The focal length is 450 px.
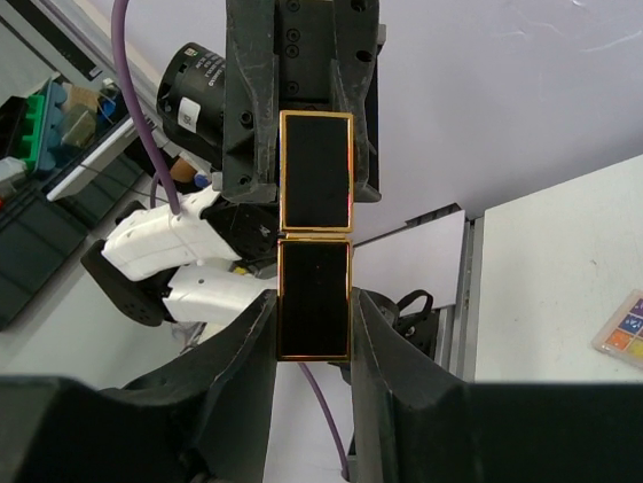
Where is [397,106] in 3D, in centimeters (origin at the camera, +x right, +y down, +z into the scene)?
(10.6, -18.8, 62.5)

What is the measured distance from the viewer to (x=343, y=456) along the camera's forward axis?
51.8cm

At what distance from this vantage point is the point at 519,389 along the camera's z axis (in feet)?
0.11

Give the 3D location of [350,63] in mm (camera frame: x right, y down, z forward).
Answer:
(12, -76, 192)

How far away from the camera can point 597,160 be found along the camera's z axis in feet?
1.93

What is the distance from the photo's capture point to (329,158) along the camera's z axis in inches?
5.40

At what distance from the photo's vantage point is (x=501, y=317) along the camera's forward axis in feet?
1.68

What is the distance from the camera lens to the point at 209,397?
6.3 cm

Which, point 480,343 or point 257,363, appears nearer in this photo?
point 257,363

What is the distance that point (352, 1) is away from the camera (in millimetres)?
212

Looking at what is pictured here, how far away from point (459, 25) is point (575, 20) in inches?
4.95

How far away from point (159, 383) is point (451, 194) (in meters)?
0.68

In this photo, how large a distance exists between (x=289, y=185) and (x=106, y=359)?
2.37 m

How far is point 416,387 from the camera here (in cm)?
7.2

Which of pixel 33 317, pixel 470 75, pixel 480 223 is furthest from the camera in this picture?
pixel 33 317

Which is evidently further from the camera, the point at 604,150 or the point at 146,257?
the point at 604,150

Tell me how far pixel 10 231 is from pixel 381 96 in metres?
1.97
